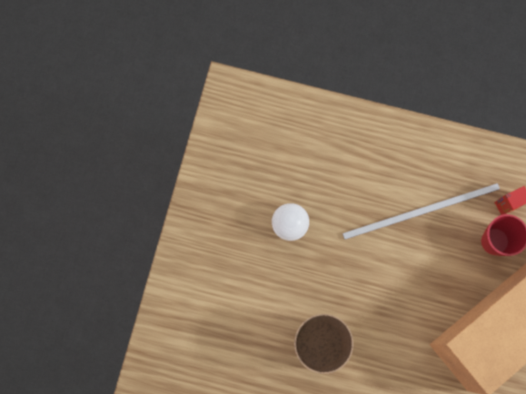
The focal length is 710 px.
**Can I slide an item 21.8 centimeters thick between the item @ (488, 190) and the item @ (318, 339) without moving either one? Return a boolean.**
False

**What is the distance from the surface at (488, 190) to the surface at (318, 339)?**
35.8 centimeters.

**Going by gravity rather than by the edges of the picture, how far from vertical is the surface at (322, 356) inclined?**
90 degrees.

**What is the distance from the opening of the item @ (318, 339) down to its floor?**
10.0 centimeters.

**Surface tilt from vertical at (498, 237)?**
90 degrees.

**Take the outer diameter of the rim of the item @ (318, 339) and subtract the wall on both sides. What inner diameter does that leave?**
7.8 centimeters.

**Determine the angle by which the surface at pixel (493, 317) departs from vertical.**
90 degrees.

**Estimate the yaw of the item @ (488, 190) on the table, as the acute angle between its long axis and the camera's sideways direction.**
18 degrees.

